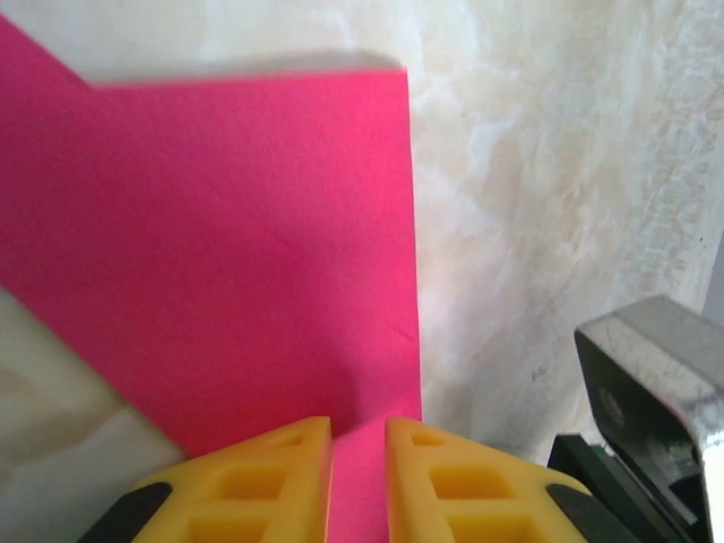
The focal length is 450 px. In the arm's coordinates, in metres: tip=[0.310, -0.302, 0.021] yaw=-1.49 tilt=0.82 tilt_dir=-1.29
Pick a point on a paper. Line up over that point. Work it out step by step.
Paper: pixel (249, 249)
Where the gripper would land: (343, 428)
Gap right in the image ~ -0.020 m
Gap up in the image ~ 0.044 m
Image right, in the arm's axes = (cos(yaw), sin(yaw)) = (cos(-1.49), sin(-1.49)) = (0.081, -0.997)
Image up, in the arm's axes = (-sin(yaw), cos(yaw)) = (0.997, 0.081)
Move = gap right * image right + gap up * image up = -0.020 * (0.081, -0.997) + 0.044 * (0.997, 0.081) = (0.042, 0.024) m
New position = tip + move = (0.310, -0.302) + (0.042, 0.024) = (0.352, -0.278) m
Length of the move = sqrt(0.042**2 + 0.024**2) = 0.048 m
Lined up already (within 0.02 m)? 0.048 >= 0.02, so no
